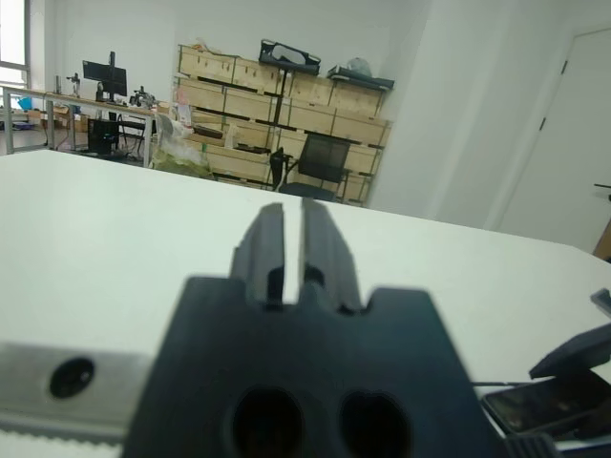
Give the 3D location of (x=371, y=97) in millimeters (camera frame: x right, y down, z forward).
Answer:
(843, -1347, 2857)

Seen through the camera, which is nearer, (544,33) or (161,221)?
(161,221)

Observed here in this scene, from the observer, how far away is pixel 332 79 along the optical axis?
2.83m

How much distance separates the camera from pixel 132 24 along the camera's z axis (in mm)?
3151

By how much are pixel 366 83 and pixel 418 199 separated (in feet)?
4.08

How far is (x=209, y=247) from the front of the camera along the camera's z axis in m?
0.35

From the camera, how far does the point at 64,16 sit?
3.18 meters

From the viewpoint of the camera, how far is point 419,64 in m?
2.33

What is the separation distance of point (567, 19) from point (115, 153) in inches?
179.79

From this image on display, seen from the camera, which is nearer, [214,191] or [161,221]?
[161,221]

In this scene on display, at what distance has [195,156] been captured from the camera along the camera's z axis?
230.3 centimetres

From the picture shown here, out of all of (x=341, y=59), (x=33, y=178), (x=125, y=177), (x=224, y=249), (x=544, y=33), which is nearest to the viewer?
(x=224, y=249)

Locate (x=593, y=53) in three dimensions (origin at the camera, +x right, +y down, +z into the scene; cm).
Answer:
(212.6, -123.4, 183.2)

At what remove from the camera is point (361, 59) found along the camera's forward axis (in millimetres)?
2948

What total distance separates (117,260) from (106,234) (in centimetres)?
6.7

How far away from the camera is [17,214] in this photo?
12.87 inches

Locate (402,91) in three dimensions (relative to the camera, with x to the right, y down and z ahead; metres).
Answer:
(0.996, -1.222, 2.467)

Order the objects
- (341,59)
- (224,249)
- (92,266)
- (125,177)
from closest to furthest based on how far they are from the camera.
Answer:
(92,266), (224,249), (125,177), (341,59)

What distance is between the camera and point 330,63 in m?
2.98

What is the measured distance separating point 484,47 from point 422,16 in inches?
22.10

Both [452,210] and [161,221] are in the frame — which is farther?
[452,210]

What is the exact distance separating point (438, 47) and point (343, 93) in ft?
2.92

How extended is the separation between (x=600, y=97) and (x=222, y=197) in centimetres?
263.0
